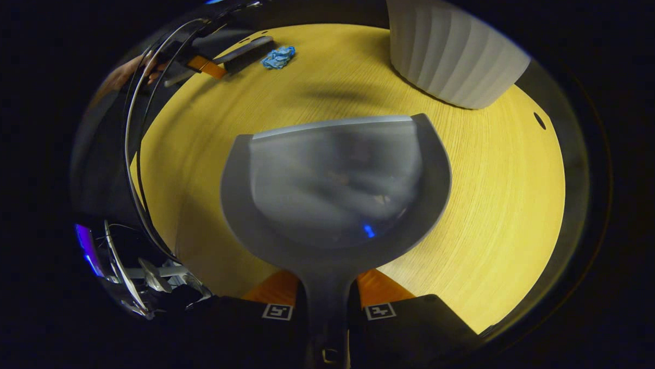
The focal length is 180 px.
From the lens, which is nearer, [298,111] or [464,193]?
[464,193]

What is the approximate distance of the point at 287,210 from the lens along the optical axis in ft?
0.538

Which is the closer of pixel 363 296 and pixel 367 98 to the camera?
pixel 363 296

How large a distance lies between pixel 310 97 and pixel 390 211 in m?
0.192

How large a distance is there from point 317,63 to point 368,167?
0.769ft

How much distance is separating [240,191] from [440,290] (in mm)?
249

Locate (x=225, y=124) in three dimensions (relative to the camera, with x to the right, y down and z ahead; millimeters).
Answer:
(-163, -109, 227)

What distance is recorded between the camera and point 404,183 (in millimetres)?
153

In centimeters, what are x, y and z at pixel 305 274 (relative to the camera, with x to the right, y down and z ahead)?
(-1.5, 7.1, 10.7)

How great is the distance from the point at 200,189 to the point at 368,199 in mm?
233

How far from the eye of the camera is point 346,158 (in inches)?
6.61

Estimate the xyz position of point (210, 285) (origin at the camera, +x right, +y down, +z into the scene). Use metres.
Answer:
(-0.178, 0.175, 0.176)

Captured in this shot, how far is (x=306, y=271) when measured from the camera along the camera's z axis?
0.109 metres

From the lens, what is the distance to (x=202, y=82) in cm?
29.5

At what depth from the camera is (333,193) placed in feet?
0.535

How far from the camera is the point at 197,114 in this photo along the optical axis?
0.847 feet

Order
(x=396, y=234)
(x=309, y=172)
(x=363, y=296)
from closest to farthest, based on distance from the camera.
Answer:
(x=363, y=296) < (x=396, y=234) < (x=309, y=172)

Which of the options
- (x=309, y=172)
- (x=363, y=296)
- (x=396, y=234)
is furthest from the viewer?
(x=309, y=172)

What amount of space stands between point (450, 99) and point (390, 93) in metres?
0.086

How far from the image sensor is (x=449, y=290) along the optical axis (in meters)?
0.122

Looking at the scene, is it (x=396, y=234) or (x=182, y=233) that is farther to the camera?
(x=182, y=233)

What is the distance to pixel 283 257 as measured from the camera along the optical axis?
0.124 meters

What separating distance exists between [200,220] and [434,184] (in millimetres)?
294
